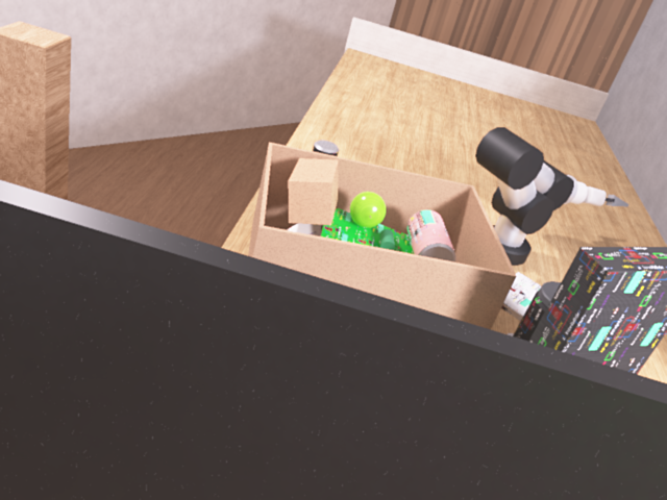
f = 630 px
Prompt: camera to the can at (429, 236) distance pls
Response: 106.7 centimeters

Prompt: I need to know: is the box at (313, 192) over 150 centimeters from the camera? Return a boolean.
Response: false

Prompt: Estimate the true distance between the box at (313, 192) and the can at (429, 236).
Response: 21.0 centimeters

Prompt: Distance of pixel (290, 251) from the lens?
Response: 93.2 centimeters

Prompt: How far is pixel (526, 334) from where the picture was taken?
Response: 102.3 centimeters

Prompt: Of pixel (396, 244) and pixel (493, 198), which one is farther from the camera?
Response: pixel (493, 198)

Prompt: I want the one farther from the camera, pixel (339, 135) or pixel (299, 164).
Response: pixel (339, 135)

